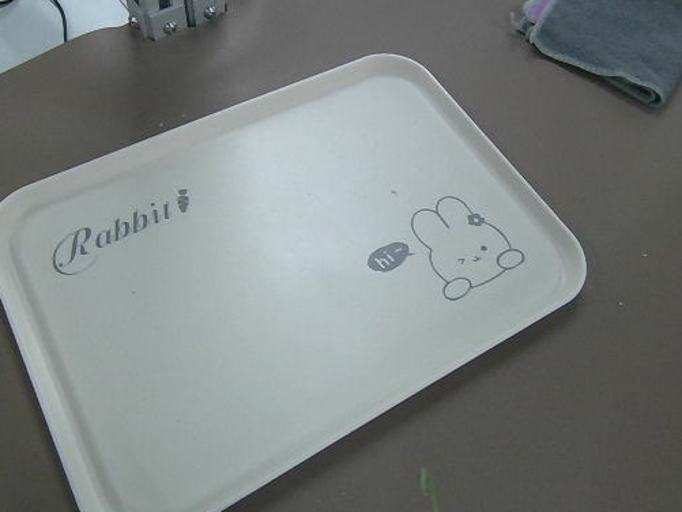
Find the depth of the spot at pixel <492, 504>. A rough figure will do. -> It's roughly 13 in from the lens.
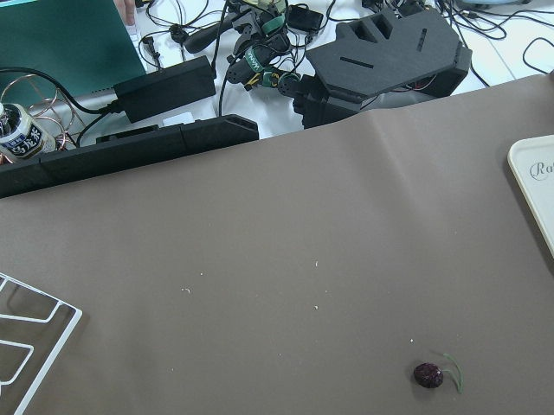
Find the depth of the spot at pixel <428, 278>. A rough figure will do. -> It's roughly 20 in from the lens.
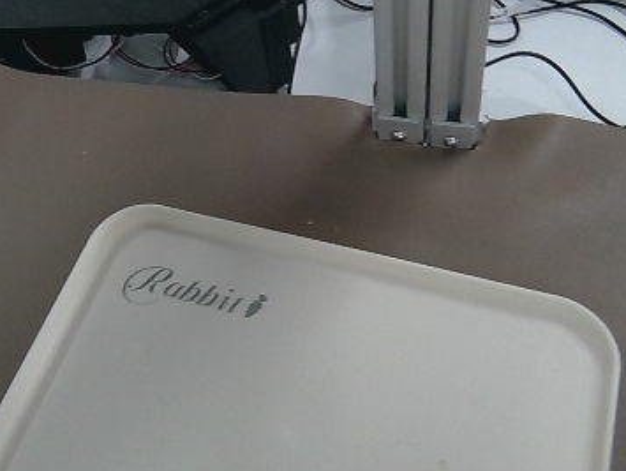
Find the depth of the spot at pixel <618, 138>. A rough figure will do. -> It's roughly 20 in from the lens.
